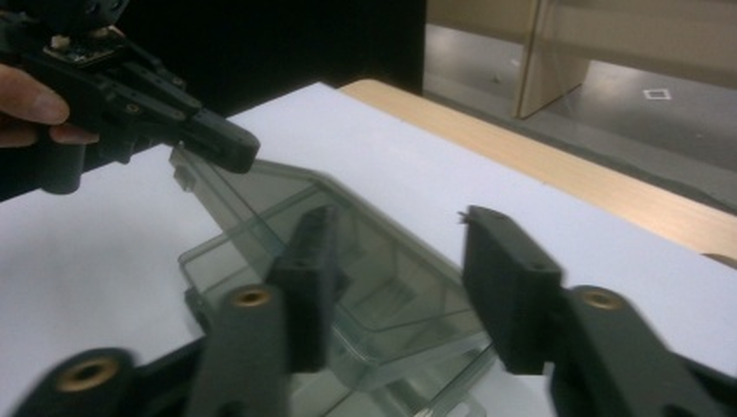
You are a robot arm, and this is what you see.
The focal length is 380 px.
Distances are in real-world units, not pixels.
<question>how far away is point (511,73) from point (487,266)</question>
<answer>About 2307 millimetres.</answer>
<question>Okay, how far behind point (440,317) does point (440,35) sit?</question>
<answer>Just about 2503 millimetres.</answer>
<question>Who is nearer to the camera, point (511,73) or point (317,134)?</question>
<answer>point (317,134)</answer>
<question>Range to point (431,73)?</question>
<answer>I'd estimate 2243 millimetres.</answer>
<question>How far back from the lens is point (487,266)?</question>
<answer>88 millimetres, roughly.</answer>
